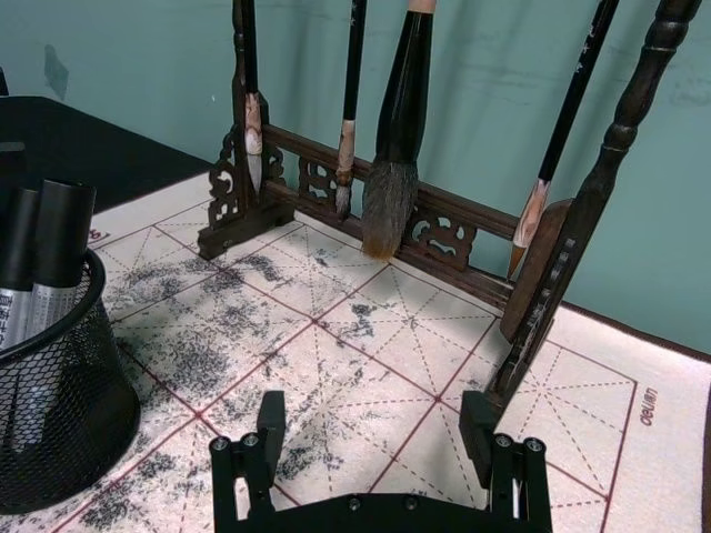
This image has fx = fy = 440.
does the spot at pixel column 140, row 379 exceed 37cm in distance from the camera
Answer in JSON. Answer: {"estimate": false}
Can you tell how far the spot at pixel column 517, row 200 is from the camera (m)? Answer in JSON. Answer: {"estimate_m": 0.35}
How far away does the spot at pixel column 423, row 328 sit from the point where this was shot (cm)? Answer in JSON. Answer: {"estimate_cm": 32}
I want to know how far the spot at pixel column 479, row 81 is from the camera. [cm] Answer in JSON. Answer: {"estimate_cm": 33}
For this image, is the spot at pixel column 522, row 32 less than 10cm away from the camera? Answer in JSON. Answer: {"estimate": false}
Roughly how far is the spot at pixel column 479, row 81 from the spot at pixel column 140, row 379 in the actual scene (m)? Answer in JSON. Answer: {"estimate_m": 0.31}
